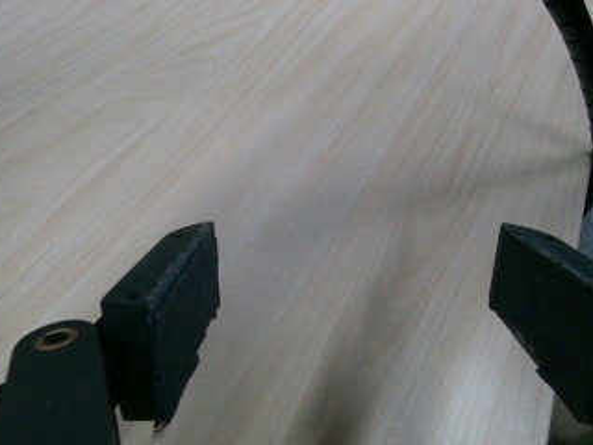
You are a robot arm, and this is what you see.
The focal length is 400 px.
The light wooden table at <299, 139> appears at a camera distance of 8.8 in.
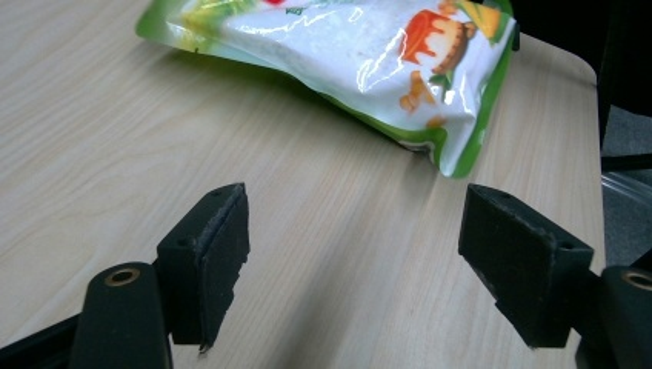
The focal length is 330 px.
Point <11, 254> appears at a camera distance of 5.4 in.
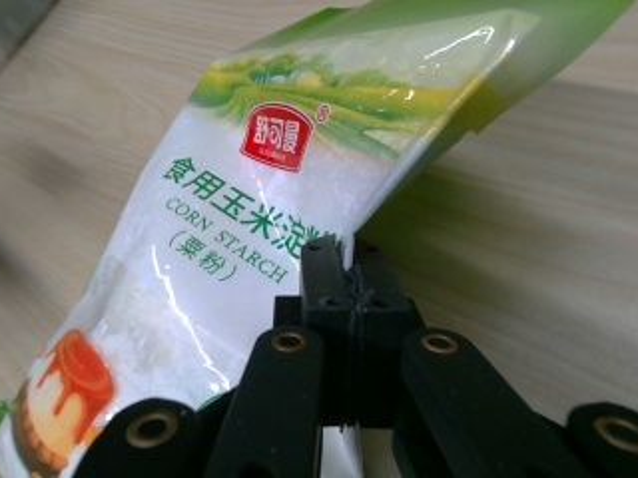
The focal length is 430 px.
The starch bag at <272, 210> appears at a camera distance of 5.0 in.
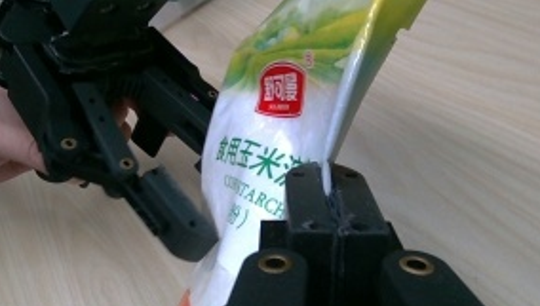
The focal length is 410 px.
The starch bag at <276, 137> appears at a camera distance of 5.3 in.
